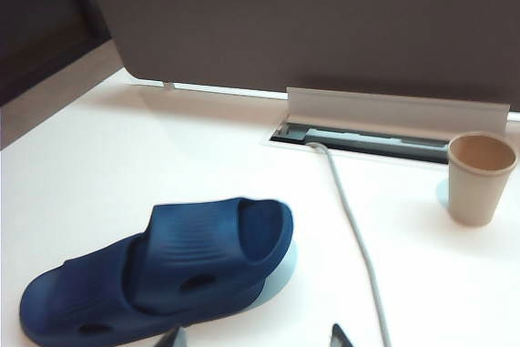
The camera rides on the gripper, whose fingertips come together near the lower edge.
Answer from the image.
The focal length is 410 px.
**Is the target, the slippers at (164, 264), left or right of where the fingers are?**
Left, no doubt.

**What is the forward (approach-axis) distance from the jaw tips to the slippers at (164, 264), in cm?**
23.4 cm ahead.

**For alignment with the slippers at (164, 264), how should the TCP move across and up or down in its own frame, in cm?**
Shift 12.5 cm left and 20.7 cm down.

